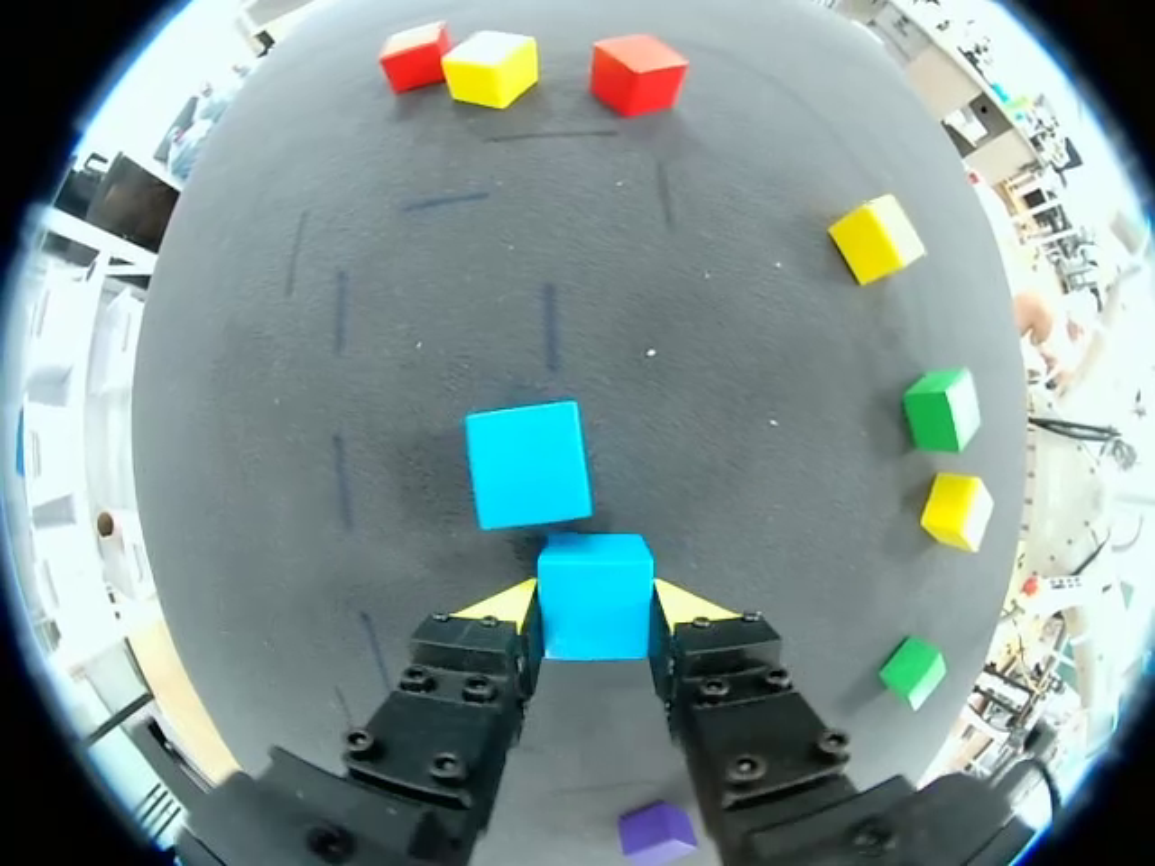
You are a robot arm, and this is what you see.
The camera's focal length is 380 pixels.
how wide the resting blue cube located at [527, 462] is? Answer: 3.1 cm
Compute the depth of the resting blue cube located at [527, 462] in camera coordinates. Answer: 9.5 cm
